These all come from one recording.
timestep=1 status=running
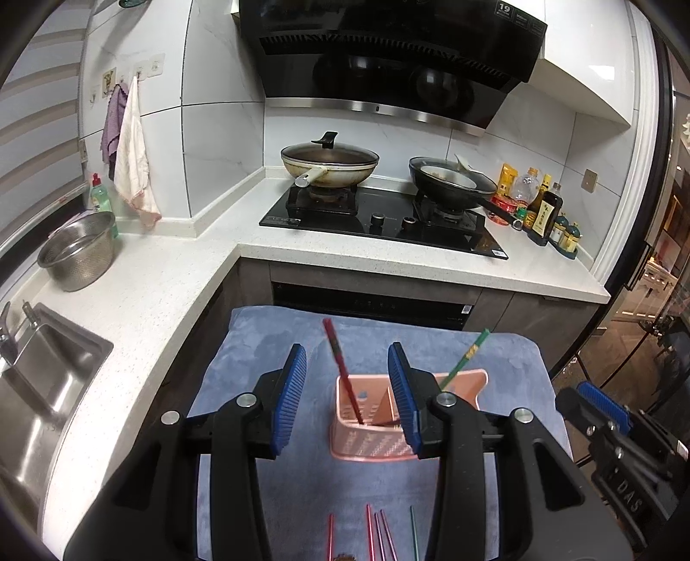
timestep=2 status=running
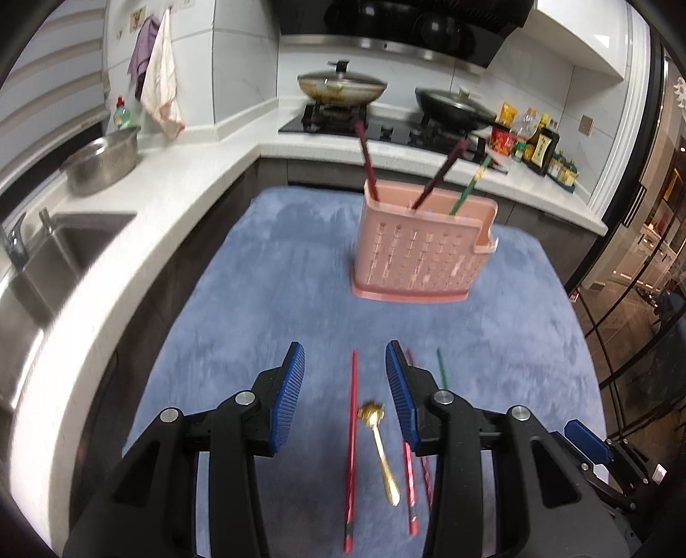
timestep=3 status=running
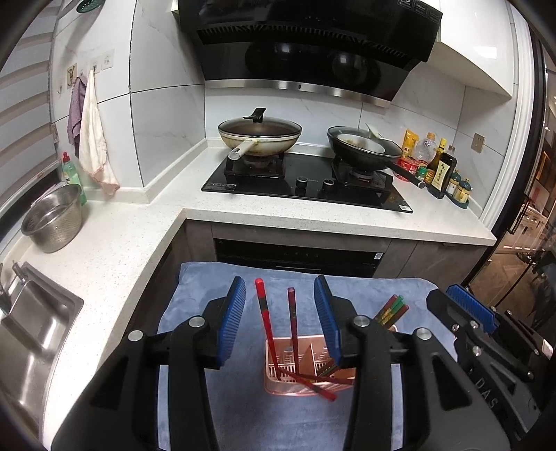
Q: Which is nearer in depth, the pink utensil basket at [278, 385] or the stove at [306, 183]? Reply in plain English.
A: Between the stove at [306, 183] and the pink utensil basket at [278, 385], the nearer to the camera turns out to be the pink utensil basket.
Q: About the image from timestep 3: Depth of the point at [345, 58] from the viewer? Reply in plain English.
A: The range from the camera to the point at [345, 58] is 0.634 m.
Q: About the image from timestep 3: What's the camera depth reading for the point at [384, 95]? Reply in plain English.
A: Measured from the camera, the point at [384, 95] is 0.765 m away.
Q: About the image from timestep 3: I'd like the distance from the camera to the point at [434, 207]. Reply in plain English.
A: Looking through the camera, the point at [434, 207] is about 0.744 m away.
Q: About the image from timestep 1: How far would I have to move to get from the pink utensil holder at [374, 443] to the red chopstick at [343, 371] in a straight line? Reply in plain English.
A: A straight line from the pink utensil holder at [374, 443] to the red chopstick at [343, 371] would be 0.100 m long.
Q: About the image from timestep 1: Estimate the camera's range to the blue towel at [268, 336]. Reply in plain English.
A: Seen from the camera, the blue towel at [268, 336] lies at a depth of 0.479 m.
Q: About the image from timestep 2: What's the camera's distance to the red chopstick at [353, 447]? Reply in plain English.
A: The distance between the camera and the red chopstick at [353, 447] comes out to 0.231 m.
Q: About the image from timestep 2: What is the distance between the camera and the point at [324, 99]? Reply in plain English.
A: Measured from the camera, the point at [324, 99] is 0.722 m away.
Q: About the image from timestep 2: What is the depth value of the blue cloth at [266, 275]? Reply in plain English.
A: The depth at the blue cloth at [266, 275] is 0.380 m.
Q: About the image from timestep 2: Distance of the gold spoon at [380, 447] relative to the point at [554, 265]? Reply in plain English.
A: The 3D distance between the point at [554, 265] and the gold spoon at [380, 447] comes to 1.061 m.
